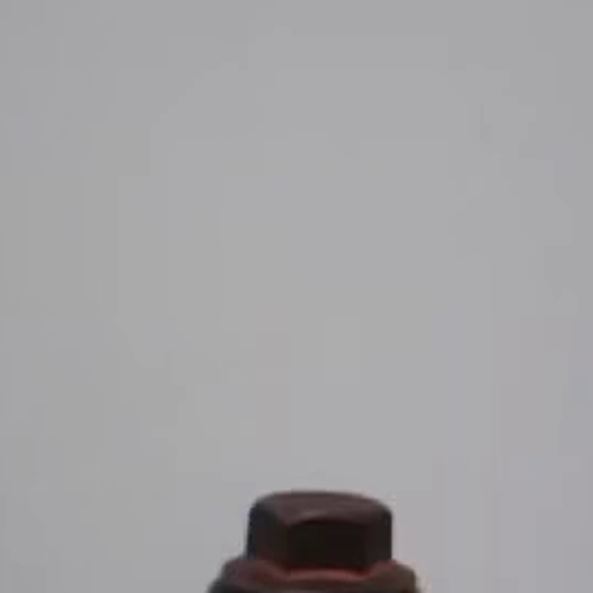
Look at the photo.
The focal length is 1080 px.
<question>Report the longest visible dimension of the rusty bolt.</question>
<answer>1.5 cm</answer>
